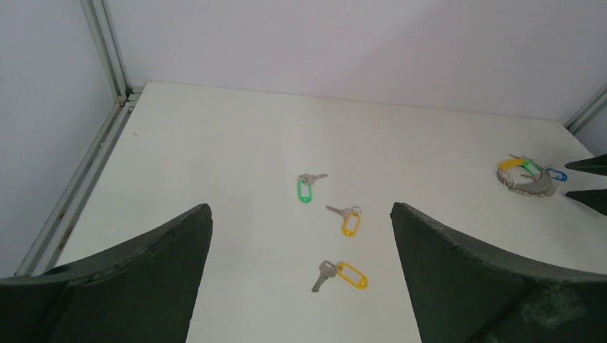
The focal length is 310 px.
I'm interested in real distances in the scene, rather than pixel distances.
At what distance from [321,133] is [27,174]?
0.488 metres

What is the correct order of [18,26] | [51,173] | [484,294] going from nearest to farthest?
1. [484,294]
2. [18,26]
3. [51,173]

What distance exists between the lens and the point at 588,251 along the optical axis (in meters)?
0.554

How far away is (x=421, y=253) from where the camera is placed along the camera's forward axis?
114mm

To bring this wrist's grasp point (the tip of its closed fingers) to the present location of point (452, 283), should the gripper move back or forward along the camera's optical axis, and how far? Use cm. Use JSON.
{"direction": "back", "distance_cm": 5.9}

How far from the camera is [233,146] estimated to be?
58.7 cm

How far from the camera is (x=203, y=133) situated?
59.9 centimetres

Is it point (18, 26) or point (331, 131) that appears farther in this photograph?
point (331, 131)

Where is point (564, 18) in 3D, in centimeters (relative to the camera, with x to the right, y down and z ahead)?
(54.8, -32.9, 64.8)

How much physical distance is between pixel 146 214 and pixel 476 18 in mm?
727

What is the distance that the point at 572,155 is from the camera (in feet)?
2.495

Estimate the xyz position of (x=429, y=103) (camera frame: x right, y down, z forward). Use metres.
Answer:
(0.318, -0.180, 0.790)

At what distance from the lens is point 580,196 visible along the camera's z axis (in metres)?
0.617

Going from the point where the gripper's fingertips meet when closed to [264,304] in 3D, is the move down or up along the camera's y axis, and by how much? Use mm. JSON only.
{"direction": "down", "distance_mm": 153}

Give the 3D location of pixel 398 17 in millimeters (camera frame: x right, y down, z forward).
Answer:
(186, -317, 620)

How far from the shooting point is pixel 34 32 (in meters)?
0.427

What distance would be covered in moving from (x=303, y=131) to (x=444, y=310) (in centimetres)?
57.3

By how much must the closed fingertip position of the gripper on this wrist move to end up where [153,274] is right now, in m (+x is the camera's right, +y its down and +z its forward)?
(-0.043, 0.013, -0.058)

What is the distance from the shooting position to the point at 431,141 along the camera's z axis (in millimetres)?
700

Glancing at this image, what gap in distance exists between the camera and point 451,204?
57.7 cm

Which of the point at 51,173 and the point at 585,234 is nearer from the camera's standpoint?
the point at 51,173

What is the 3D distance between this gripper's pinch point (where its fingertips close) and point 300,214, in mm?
362

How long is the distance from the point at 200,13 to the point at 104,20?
0.576 ft

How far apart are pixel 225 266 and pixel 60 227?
25.1 centimetres

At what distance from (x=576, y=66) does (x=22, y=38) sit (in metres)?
1.087

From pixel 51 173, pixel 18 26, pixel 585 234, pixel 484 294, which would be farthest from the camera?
pixel 585 234

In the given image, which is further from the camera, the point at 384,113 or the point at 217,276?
the point at 384,113
